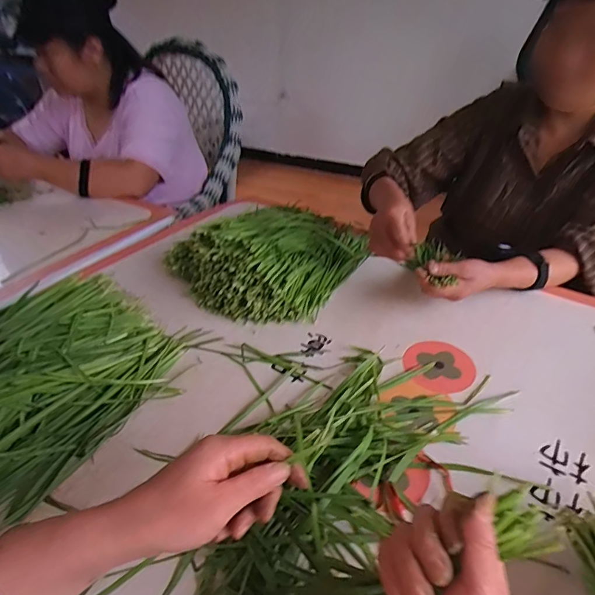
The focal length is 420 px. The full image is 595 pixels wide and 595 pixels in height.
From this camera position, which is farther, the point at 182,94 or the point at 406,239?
the point at 182,94

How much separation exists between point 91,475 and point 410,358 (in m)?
0.414

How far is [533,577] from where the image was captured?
367 mm

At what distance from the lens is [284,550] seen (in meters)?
0.377

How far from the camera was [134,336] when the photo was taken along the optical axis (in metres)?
0.558

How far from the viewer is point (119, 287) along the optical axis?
1.897 feet

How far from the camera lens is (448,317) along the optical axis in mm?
652

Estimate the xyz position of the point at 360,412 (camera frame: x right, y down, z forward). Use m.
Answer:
(0.074, 0.136, 0.497)

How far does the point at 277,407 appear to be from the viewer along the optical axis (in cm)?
51.7

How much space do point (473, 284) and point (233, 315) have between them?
36.1cm

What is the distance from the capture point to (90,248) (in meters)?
0.789

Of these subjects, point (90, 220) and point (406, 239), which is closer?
point (406, 239)

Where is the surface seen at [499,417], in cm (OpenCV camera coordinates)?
(24.2, 14.4, 50.2)

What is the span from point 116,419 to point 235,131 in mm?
1029

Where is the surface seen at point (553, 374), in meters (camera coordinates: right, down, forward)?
(0.347, 0.104, 0.567)

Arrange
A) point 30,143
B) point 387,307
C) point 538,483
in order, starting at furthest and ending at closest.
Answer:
point 30,143 > point 387,307 > point 538,483

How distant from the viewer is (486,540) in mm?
254

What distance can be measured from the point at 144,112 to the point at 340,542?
3.069ft

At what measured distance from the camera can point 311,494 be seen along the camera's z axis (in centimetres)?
40.0

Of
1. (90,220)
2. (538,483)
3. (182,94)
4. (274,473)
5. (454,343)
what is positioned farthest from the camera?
(182,94)

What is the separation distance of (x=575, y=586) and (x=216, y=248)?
563 millimetres

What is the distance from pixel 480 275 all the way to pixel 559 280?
0.697ft
